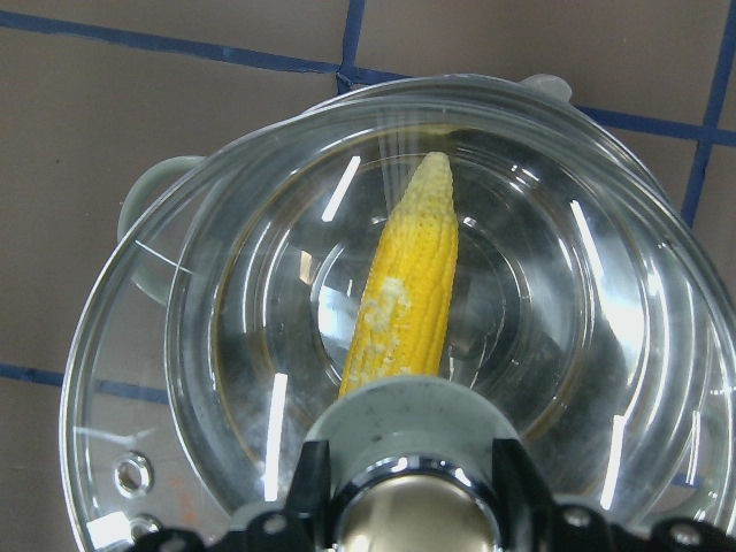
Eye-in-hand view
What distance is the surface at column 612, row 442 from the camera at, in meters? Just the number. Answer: 0.222
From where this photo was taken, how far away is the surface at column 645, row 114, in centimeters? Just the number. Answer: 34.8
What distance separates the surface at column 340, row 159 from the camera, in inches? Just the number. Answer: 7.9
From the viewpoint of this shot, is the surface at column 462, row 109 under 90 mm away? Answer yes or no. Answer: No
